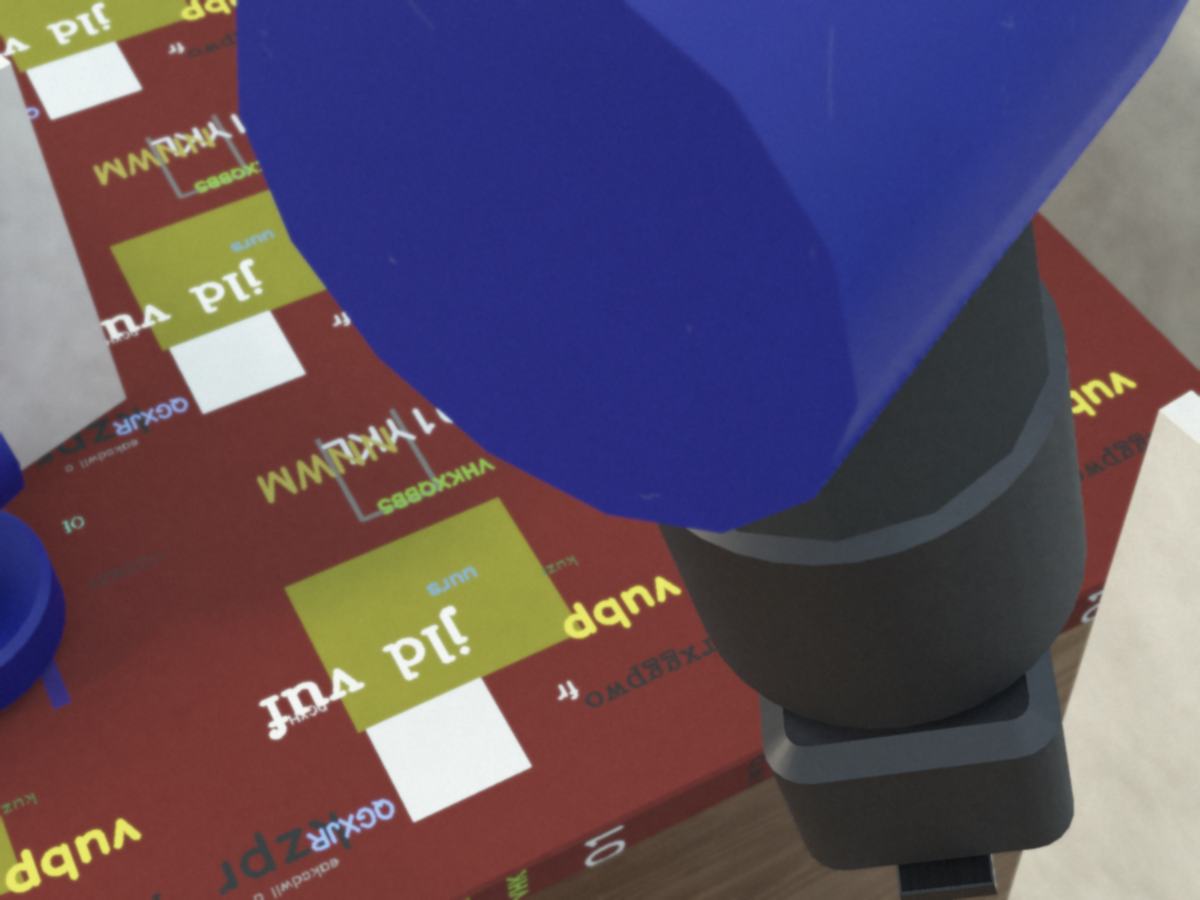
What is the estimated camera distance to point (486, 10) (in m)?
0.187

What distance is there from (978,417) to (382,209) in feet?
0.299

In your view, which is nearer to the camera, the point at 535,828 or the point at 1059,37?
the point at 1059,37

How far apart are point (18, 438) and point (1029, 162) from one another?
2.592 feet

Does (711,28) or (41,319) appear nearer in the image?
(711,28)

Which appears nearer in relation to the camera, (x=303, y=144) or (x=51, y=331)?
(x=303, y=144)

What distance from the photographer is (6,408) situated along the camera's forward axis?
35.70 inches

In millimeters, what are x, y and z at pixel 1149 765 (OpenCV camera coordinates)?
(203, 117, 681)

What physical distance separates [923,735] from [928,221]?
0.470ft

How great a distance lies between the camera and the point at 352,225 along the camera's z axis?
229 millimetres

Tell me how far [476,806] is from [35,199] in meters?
0.344

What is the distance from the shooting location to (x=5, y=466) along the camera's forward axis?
0.790 meters

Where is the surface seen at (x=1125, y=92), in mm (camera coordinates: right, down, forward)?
(71, -48, 248)

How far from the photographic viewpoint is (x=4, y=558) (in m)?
0.858

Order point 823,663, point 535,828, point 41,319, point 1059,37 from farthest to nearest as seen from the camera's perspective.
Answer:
point 41,319
point 535,828
point 823,663
point 1059,37

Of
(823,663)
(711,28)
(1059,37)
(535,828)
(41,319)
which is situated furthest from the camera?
(41,319)

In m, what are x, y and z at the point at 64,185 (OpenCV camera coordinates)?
(-0.313, -0.154, 1.076)

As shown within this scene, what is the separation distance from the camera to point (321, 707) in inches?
33.15

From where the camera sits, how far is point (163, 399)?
966 millimetres

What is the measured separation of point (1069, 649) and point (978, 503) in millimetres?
1458

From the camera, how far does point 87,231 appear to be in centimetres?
105.0

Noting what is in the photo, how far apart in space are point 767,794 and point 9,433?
33.65 inches

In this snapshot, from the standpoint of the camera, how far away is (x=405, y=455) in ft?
3.073
